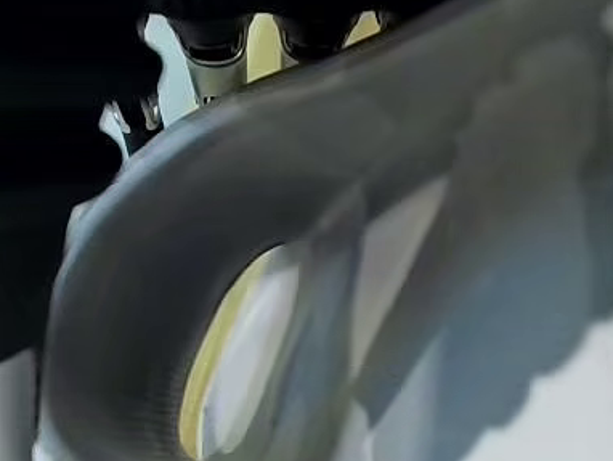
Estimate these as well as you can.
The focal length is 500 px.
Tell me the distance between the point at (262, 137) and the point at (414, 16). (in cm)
3.5 centimetres

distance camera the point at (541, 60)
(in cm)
10.8 centimetres

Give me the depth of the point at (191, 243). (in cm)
10.8 centimetres

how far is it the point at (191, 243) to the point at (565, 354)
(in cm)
7.5 centimetres

